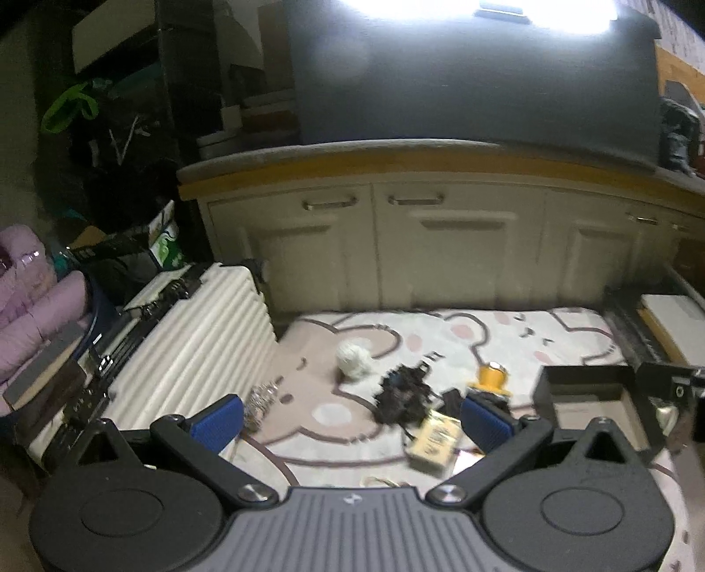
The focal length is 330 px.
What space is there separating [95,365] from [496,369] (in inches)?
23.27

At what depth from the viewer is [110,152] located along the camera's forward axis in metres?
0.57

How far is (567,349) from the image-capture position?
0.52 m

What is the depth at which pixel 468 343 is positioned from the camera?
58.3 centimetres

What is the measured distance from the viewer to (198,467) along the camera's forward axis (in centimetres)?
6.6

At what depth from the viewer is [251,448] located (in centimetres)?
48.1

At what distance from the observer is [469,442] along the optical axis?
0.42 m

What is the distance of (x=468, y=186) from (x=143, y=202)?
72.4 centimetres

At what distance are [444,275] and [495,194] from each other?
0.21m

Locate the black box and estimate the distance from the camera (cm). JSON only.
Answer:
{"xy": [586, 387], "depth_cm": 43.9}

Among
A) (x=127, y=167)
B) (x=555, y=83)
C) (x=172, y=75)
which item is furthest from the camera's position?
(x=127, y=167)

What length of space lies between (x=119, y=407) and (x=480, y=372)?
0.50m

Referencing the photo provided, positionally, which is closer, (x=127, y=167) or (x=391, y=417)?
(x=391, y=417)

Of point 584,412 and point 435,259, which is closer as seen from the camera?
point 584,412

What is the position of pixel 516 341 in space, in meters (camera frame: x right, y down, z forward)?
(0.305, 0.039, 0.561)

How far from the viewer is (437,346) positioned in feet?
1.96

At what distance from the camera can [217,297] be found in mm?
486

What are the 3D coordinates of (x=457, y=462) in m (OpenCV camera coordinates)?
(0.142, 0.193, 0.404)
